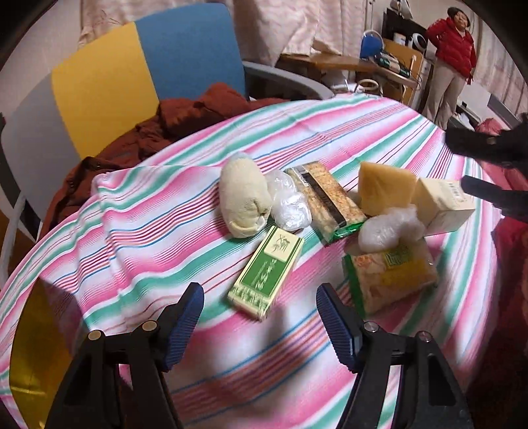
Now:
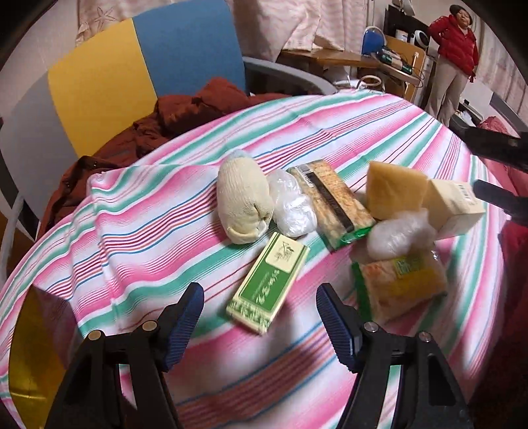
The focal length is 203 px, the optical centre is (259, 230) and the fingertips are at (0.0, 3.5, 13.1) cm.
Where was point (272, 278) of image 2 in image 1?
[270, 267]
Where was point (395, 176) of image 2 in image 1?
[385, 175]
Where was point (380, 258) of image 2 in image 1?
[370, 251]
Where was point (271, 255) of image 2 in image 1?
[269, 247]
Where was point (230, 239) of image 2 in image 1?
[231, 233]
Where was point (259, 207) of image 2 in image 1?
[258, 203]
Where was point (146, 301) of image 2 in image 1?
[152, 290]
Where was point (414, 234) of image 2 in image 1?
[403, 228]
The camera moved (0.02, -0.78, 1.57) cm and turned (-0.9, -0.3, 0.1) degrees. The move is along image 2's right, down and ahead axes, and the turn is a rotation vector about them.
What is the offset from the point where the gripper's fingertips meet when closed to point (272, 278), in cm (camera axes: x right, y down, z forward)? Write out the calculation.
Match in image 1: (270, 267)
Lens distortion: too large to triangulate
Estimated depth ≈ 13.6 cm
Right of the camera = (x - centre x) * depth / focal length = (272 - 259) * 13.6 / 203 = 0.9 cm
Down from the camera = (y - centre y) * depth / focal length = (278 - 230) * 13.6 / 203 = 3.2 cm
Offset = (right, down, depth) - fingertips = (0.9, 3.2, 13.6) - (0.0, 3.5, 13.1) = (0.9, -0.3, 0.5) cm
If I closed now, would that point be between the fingertips? maybe
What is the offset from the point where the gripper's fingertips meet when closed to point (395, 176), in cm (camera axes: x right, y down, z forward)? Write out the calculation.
Match in image 1: (385, 175)
Lens distortion: too large to triangulate
Estimated depth ≈ 15.0 cm
Right of the camera ≈ 12.4 cm
Down from the camera ≈ -4.9 cm
Offset = (right, down, depth) - fingertips = (12.4, -4.9, 15.0) - (0.0, 3.5, 13.1) = (12.4, -8.4, 1.9) cm
If I closed now, would that point be between the fingertips? no
